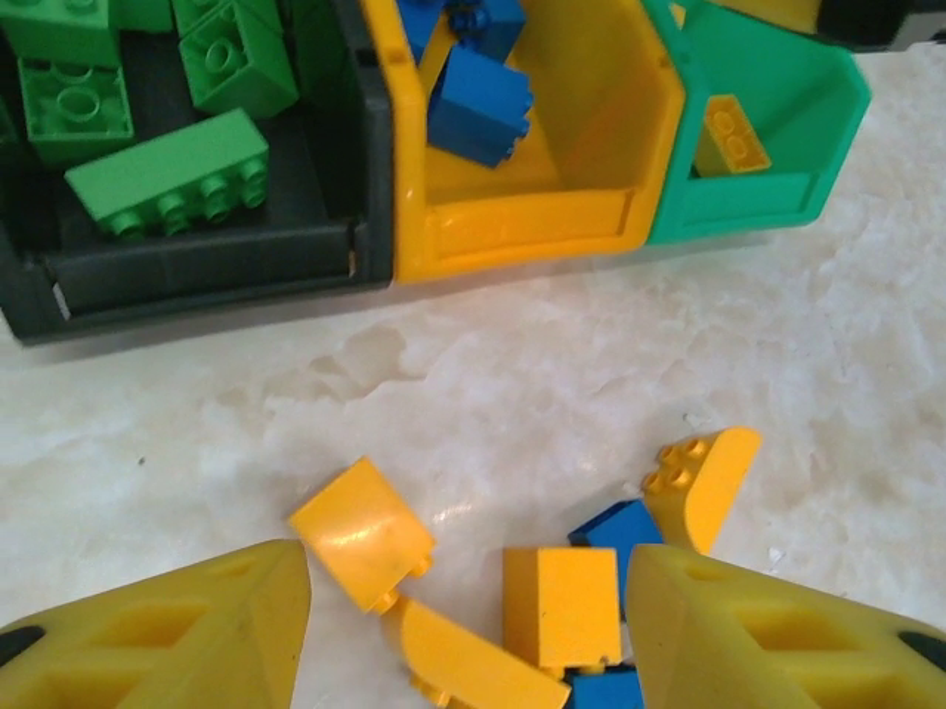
Q1. If a scanner bar swept this photo starting at its right side, which would it pass over sooner, the green lego near (x=198, y=170) or the blue lego near (x=481, y=102)?
A1. the blue lego

Q2. Taking x as the pixel column, increasing rightward, which object would argmin over x return: the green lego near (x=198, y=170) or the blue lego near (x=481, y=102)?
A2. the green lego

